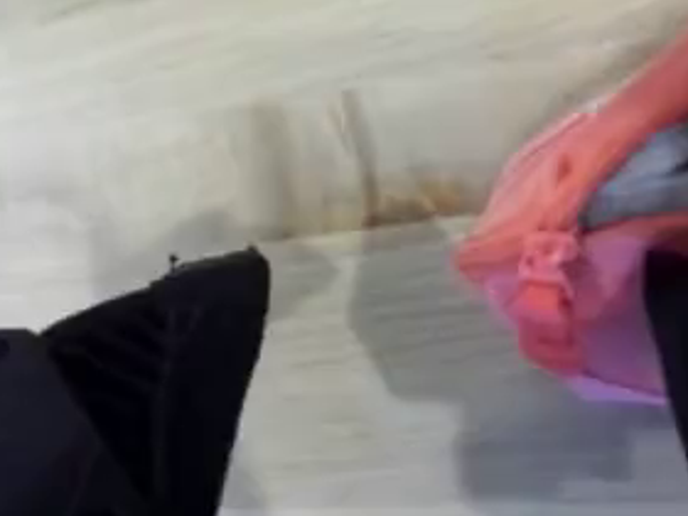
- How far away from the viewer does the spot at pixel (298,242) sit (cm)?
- I'd estimate 30.8 cm.
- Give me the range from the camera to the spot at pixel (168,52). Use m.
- Looks like 0.324 m.
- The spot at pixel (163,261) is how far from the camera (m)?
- Roughly 0.333 m from the viewpoint.
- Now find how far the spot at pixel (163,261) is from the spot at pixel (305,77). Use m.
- The distance is about 0.086 m.
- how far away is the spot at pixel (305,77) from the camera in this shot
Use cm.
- Estimated at 30.1 cm.
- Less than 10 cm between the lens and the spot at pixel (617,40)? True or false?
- False.
